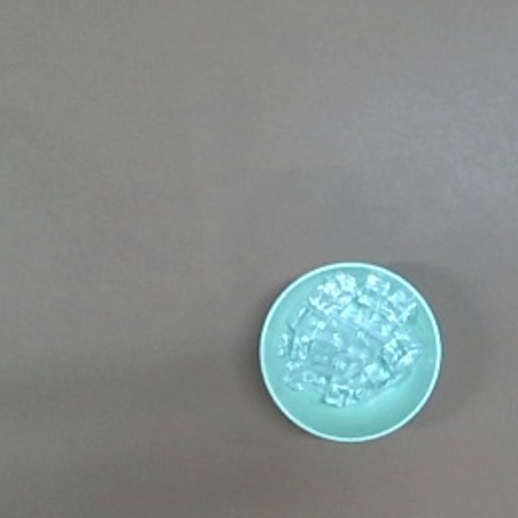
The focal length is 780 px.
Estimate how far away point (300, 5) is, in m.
0.590
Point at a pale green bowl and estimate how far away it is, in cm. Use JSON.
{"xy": [356, 424], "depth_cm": 60.3}
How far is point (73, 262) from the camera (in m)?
0.620
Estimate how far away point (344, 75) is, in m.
0.598
